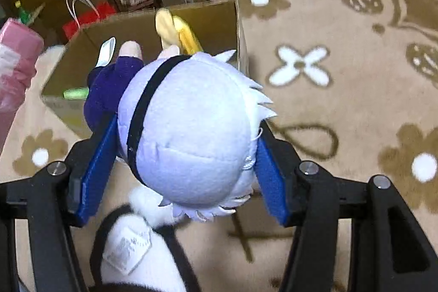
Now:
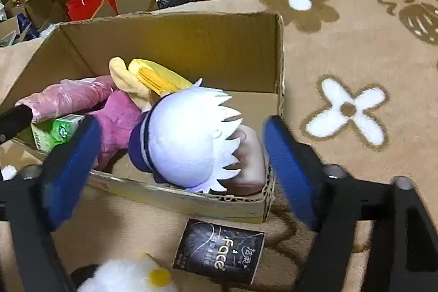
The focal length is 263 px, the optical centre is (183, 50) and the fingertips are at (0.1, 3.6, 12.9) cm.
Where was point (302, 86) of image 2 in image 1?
[264, 54]
